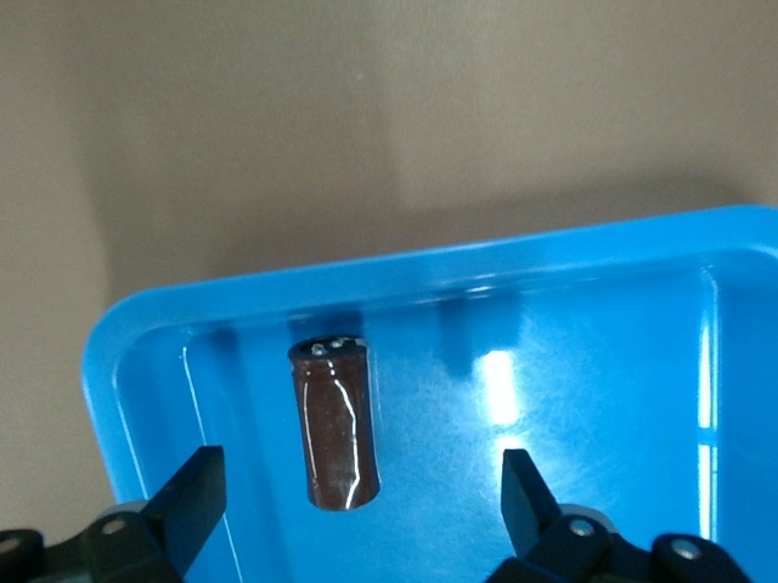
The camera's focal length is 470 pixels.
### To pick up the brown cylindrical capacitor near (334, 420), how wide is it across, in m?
0.026 m.

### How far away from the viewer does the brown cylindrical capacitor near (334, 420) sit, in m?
0.168 m.

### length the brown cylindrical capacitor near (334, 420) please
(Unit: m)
0.065 m.

